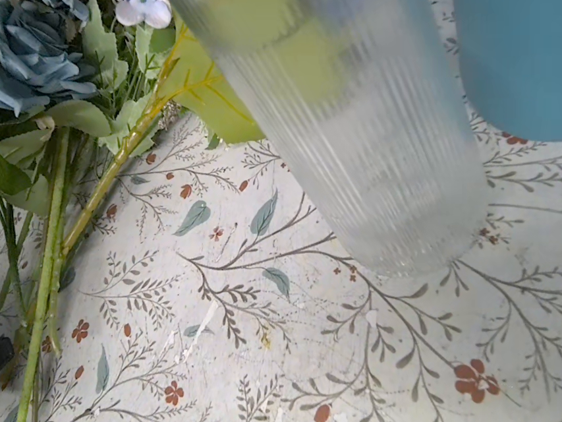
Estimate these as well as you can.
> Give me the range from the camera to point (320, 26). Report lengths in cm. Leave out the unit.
11.4
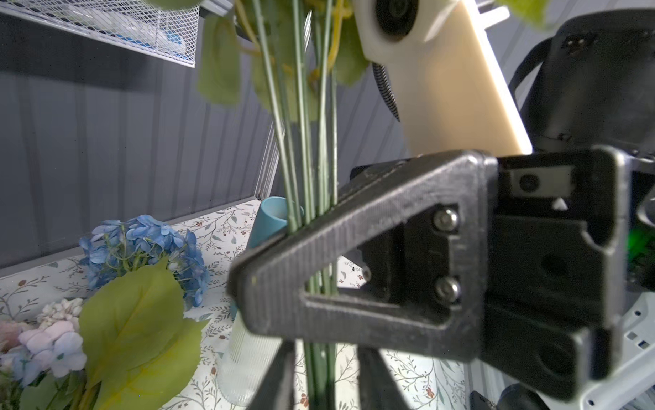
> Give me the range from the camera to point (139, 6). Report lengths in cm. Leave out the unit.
30.5
